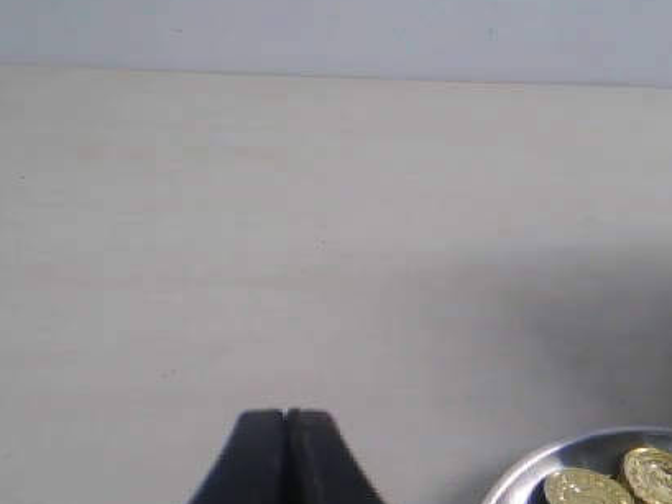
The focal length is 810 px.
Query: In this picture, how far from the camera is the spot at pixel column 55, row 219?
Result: About 47.5 centimetres.
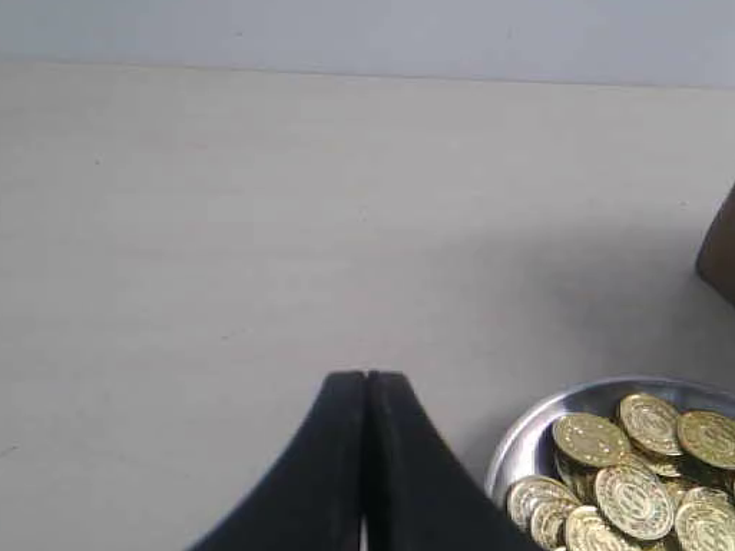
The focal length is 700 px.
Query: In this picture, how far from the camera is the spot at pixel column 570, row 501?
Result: About 30.6 centimetres.
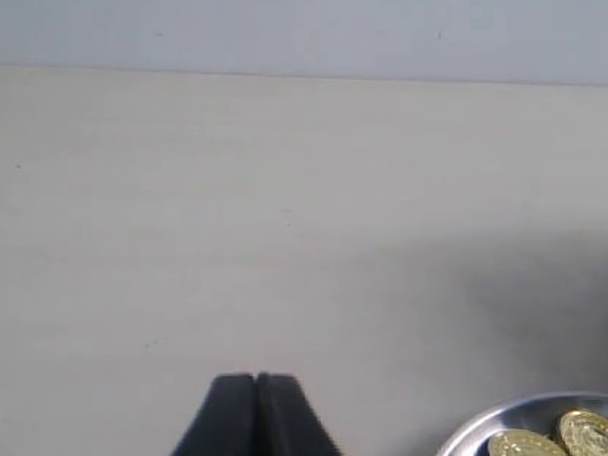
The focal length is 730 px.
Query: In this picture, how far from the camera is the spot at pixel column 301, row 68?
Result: About 69.1 centimetres.
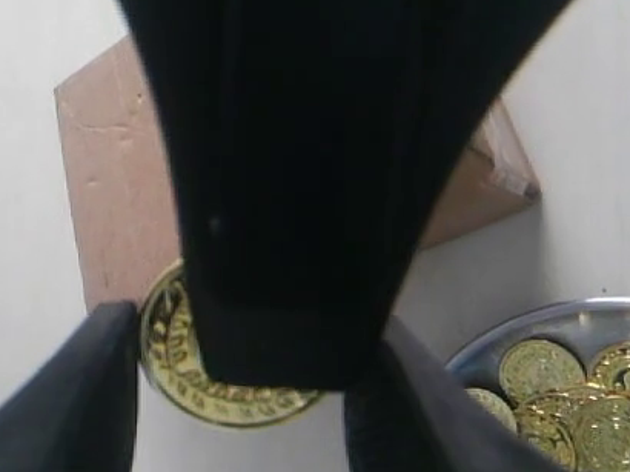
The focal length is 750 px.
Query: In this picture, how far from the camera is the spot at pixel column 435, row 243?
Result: About 38.1 centimetres.
